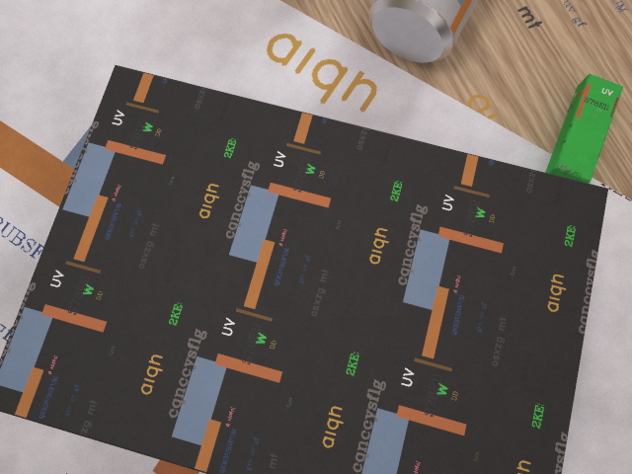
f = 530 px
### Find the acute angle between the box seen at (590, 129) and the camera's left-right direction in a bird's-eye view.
66 degrees

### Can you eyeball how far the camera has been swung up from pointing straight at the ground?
12 degrees

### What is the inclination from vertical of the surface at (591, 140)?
90 degrees

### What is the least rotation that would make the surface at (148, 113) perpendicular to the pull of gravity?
0 degrees

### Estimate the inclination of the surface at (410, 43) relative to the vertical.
0 degrees

